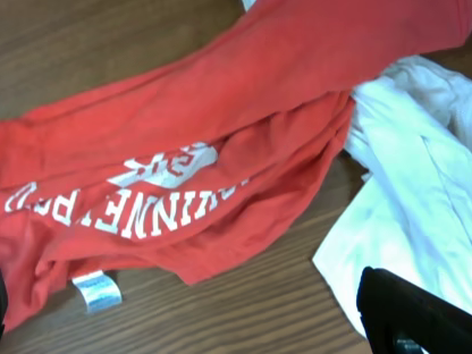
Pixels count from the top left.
Prompt: Using clock directions with 12 straight ahead, is the red T-shirt at (156, 173) nearer 9 o'clock or 3 o'clock for someone behind the camera facing the same way?
Response: 9 o'clock

Prompt: Suppose the picture is shown in a mirror. Does the white garment at (423, 227) then appear on the left?
Response: yes

Prompt: Which way should the white garment at (423, 227) slide to reach the nearer side edge of the photo, right or left?
Response: right

Prompt: If the camera turned away from the red T-shirt at (156, 173) by mistake, from which edge of the view would the red T-shirt at (156, 173) leave, left or right?
Response: left

